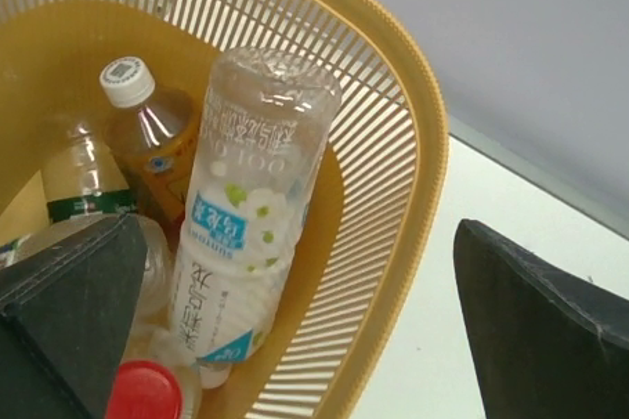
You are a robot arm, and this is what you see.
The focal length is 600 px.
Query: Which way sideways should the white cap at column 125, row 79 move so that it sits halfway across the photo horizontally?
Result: Right
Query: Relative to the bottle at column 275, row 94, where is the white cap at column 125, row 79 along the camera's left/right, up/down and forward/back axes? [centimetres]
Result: Left: 10.1 cm, up: 2.2 cm, forward: 10.7 cm
